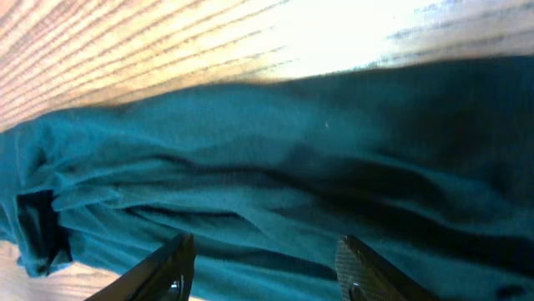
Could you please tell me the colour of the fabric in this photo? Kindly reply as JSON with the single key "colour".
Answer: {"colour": "dark teal"}
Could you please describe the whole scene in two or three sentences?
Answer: A dark teal cloth with several folds and wrinkles is spread across a light brown wood-grain surface, filling much of the view. Two dark gripper fingertips reach in from the bottom edge. Bright light reflects off the bare surface near the top.
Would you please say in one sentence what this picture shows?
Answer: A crumpled piece of dark teal cloth lies on a light wood-grain surface, with the dark tips of a gripper at the bottom edge.
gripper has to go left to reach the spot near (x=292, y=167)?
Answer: No
